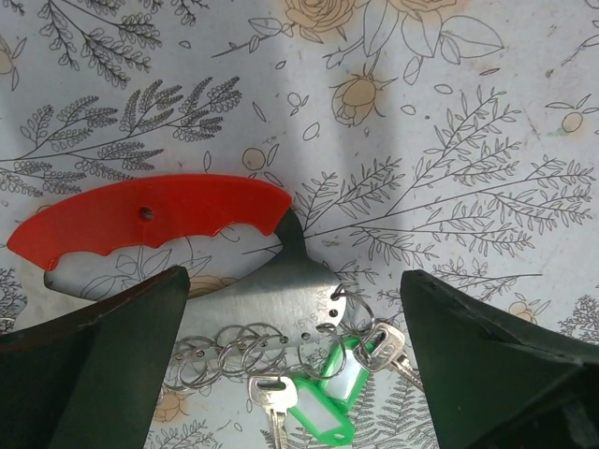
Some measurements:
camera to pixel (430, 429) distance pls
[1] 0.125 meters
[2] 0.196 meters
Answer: 2
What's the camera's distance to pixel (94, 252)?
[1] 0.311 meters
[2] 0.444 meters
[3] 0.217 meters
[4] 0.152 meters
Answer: 4
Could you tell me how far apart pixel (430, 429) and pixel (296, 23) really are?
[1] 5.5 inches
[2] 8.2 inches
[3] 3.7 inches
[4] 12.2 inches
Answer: 2
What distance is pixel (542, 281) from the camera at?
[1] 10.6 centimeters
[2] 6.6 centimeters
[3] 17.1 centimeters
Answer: 3
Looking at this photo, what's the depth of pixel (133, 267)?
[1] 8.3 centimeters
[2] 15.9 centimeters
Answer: 2
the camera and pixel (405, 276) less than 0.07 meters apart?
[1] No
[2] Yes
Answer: 1
